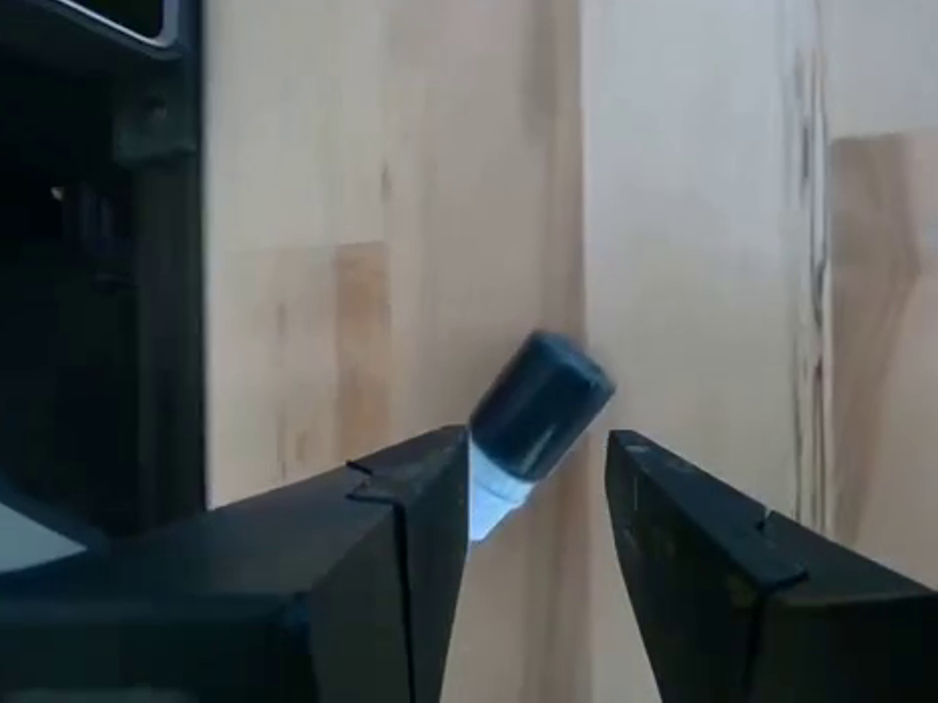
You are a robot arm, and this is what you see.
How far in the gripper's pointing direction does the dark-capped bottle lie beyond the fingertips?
Roughly 13 mm.

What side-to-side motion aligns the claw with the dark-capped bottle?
Left by 2 mm.

